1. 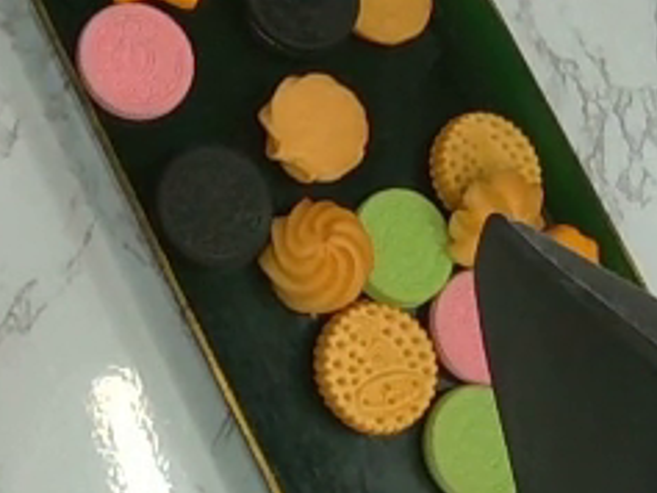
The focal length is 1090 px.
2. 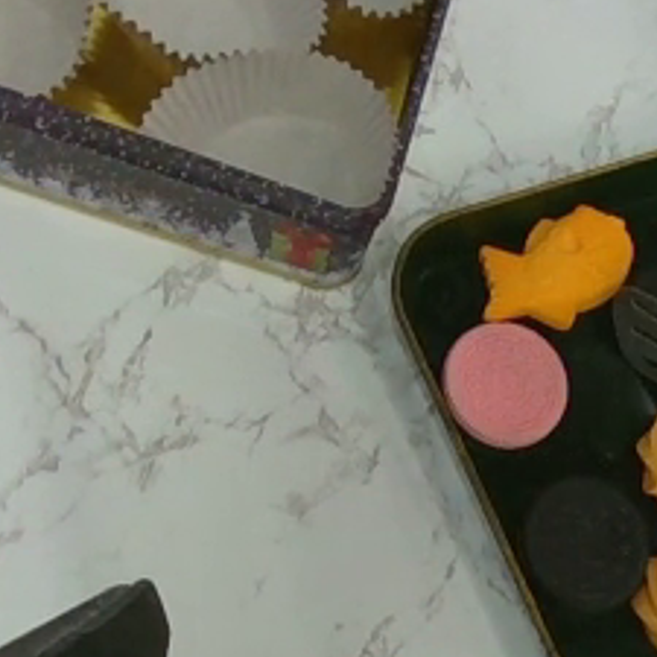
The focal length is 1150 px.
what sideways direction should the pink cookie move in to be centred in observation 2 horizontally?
Left.
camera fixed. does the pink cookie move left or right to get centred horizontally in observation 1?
Right.
